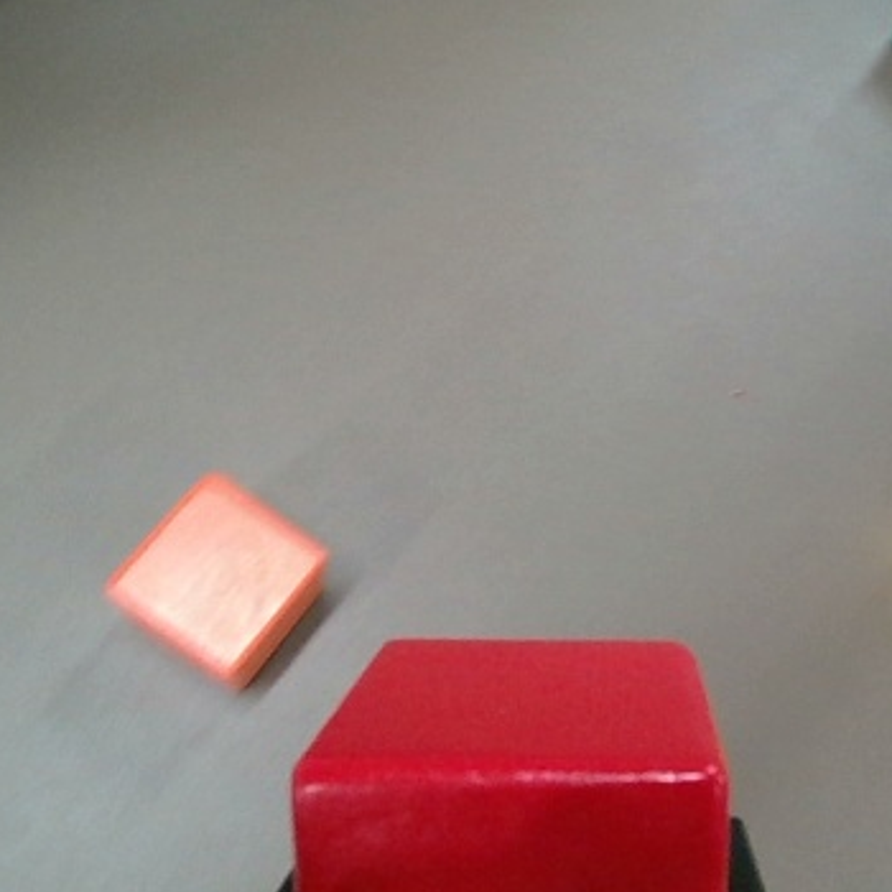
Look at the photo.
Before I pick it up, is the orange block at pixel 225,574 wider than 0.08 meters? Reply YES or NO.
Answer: NO
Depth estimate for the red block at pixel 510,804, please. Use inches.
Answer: Approx. 4.4 inches
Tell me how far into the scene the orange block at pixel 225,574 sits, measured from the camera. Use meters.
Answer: Approx. 0.326 meters
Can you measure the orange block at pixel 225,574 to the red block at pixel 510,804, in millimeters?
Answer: Approx. 242 millimeters
